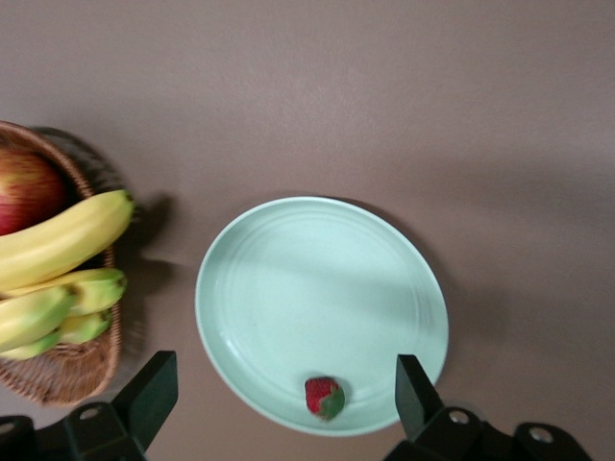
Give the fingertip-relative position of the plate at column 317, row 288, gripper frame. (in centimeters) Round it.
right by 2, up by 1, forward by 14
